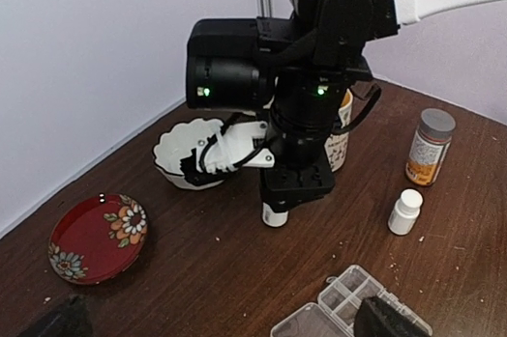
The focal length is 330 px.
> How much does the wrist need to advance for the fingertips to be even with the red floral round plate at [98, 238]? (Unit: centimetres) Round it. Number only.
28
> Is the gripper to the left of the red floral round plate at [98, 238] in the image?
No.
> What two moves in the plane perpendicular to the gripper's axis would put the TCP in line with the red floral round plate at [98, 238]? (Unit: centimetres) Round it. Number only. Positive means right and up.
[-18, -21]
